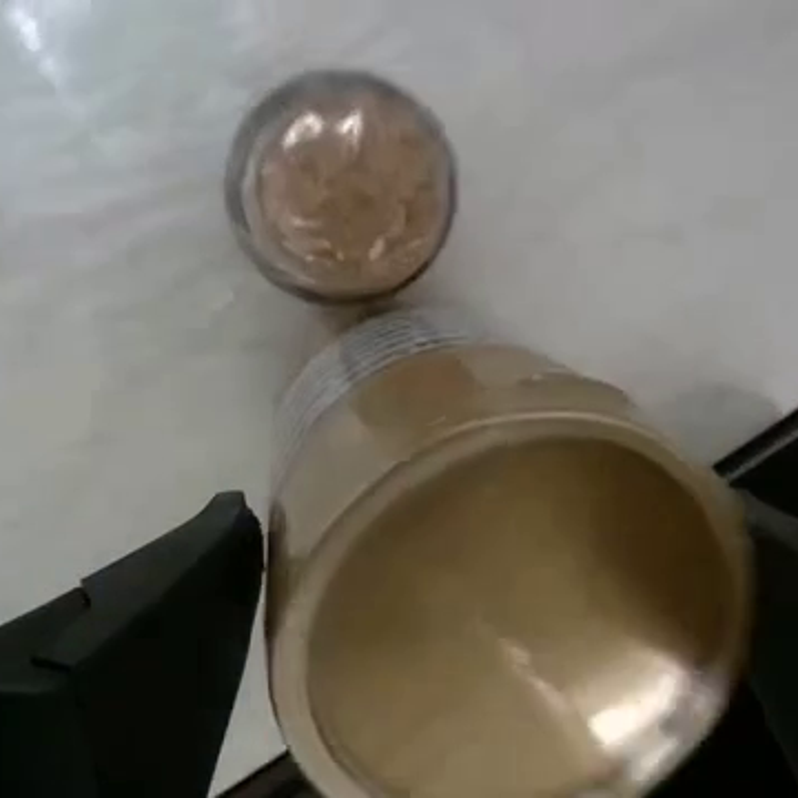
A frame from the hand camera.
Sliding the small cork-topped jar over to the wide tan lid would move it in the image in this vertical direction: down.
Since the wide tan lid won't move, the small cork-topped jar must go to the right in the image to meet it.
